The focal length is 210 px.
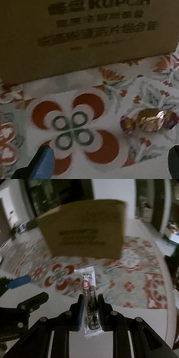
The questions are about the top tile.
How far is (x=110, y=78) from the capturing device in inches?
9.33

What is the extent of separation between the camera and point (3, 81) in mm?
223

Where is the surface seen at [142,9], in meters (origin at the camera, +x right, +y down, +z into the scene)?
(0.053, -0.083, 0.197)

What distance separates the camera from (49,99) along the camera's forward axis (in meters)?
0.219

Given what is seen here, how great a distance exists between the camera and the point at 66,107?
211 mm

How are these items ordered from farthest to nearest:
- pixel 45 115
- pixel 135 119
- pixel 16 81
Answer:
1. pixel 16 81
2. pixel 45 115
3. pixel 135 119

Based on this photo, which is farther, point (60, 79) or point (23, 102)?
point (60, 79)

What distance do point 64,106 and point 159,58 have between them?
0.139 meters

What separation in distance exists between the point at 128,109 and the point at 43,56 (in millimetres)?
104

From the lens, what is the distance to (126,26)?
0.690 feet

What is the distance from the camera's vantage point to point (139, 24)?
0.698 ft

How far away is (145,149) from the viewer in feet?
0.578

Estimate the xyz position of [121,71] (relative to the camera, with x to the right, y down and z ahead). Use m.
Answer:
(0.037, -0.022, 0.244)

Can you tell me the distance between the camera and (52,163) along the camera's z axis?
4.37 inches

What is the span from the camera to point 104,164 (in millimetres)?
169

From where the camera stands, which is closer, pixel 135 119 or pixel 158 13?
pixel 135 119

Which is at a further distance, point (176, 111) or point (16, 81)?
point (16, 81)

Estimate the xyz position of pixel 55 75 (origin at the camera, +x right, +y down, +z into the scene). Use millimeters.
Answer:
(-40, -17, 240)

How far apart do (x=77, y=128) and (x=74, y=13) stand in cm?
10.8

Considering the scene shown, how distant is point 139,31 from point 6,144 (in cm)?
18.3

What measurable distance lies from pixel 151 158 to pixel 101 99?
0.263 ft

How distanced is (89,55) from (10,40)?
0.293ft

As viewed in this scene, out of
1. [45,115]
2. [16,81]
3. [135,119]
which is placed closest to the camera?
[135,119]
